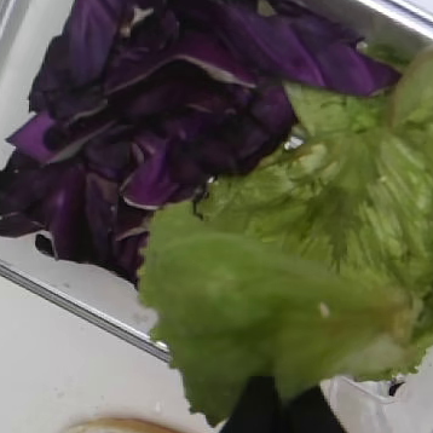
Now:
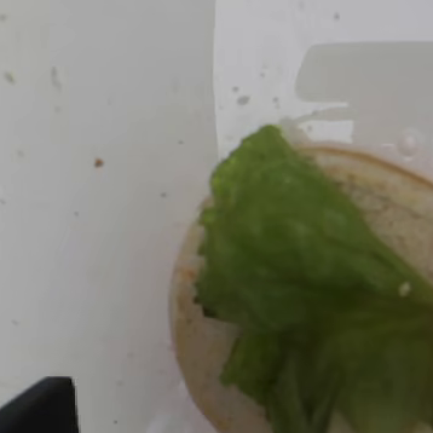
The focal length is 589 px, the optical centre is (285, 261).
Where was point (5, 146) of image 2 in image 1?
out of view
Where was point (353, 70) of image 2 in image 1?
[118, 374]
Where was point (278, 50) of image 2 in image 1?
[75, 367]
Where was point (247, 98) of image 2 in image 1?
[62, 394]
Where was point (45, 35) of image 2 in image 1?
out of view
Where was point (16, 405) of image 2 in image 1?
on the gripper
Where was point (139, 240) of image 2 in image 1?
out of view
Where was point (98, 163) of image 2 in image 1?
out of view
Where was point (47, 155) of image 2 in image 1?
out of view
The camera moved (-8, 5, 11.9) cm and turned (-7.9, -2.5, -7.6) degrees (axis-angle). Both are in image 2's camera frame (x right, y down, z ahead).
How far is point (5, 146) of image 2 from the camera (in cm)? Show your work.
Same point in image 1: out of view, so can't triangulate
Depth by eye: about 16.2 cm
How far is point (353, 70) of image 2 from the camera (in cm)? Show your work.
Same point in image 1: (118, 374)
Lens distortion: small
Corrected for the turn = (118, 374) rotated by (7.9, 2.5, 7.6) degrees = (140, 270)
Shift in x = 140 - 353 = -213 px
Pixels from centre = 140 - 285 = -145 px
Depth = (focal length * move right - pixels from centre * move ahead) / shift = (589 * (-8) - (-145) * 11.9) / (-213) = (-4712 - (-1725.5)) / (-213) = -2986.5 / (-213) = 14.0 cm
